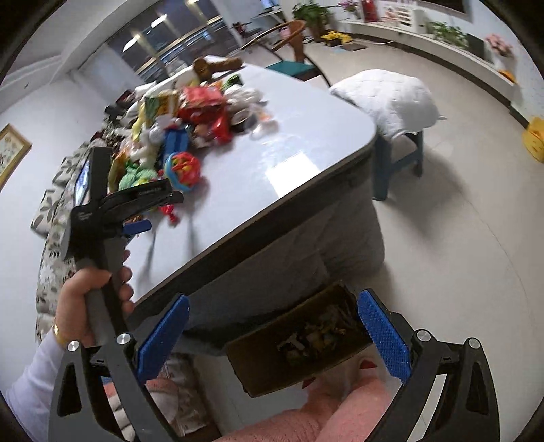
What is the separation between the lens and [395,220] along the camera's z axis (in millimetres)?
823

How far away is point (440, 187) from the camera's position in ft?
2.556

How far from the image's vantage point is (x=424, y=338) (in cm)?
5.9

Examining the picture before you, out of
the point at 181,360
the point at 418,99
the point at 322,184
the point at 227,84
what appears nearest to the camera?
the point at 322,184

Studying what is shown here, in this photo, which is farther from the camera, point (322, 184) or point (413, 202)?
point (413, 202)

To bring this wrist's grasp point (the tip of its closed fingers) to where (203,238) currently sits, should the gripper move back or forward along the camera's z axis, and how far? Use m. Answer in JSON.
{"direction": "forward", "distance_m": 0.127}

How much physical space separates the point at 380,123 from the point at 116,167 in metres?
0.707

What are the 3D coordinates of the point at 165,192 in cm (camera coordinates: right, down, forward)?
(-11.7, -4.8, 20.1)

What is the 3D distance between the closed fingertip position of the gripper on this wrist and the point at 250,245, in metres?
0.142

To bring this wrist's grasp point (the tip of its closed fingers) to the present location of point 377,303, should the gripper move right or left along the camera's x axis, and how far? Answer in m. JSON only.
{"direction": "right", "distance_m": 0.050}

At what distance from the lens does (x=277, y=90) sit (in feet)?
1.120

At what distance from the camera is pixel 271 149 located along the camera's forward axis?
10.62 inches

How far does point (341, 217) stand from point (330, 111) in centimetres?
17.5

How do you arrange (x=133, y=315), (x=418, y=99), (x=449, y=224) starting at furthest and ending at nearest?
(x=449, y=224) → (x=418, y=99) → (x=133, y=315)

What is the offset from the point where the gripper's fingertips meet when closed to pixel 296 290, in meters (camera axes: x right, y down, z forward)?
(0.054, 0.089, 0.350)

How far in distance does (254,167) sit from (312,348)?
717 mm

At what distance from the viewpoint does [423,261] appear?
2.335 feet

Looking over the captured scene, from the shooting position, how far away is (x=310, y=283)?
48.3 centimetres

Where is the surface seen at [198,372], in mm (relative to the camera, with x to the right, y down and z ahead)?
(-405, 733, 906)

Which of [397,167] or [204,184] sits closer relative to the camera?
[204,184]

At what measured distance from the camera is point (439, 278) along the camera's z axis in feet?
2.151

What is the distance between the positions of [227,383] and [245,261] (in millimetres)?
892

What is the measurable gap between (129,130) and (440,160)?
138.3 centimetres

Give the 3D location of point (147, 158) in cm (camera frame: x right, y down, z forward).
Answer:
(-23.3, -14.4, 31.5)

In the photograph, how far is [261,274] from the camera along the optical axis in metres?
0.351

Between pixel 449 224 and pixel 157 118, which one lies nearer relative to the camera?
pixel 157 118

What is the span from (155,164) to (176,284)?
0.719ft
